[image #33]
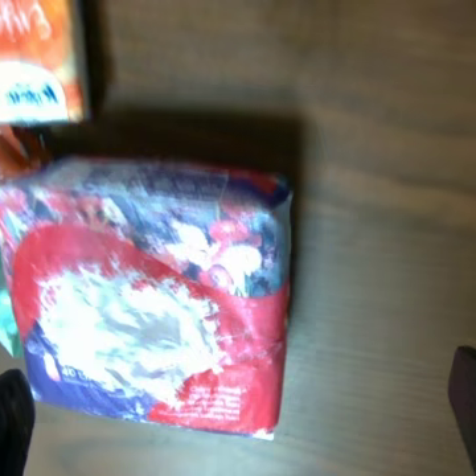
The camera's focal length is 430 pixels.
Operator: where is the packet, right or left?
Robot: Left
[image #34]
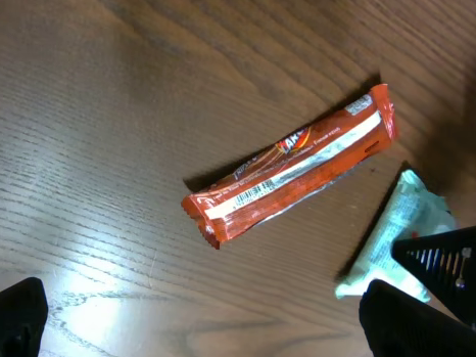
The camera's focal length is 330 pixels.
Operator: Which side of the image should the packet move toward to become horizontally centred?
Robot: Left
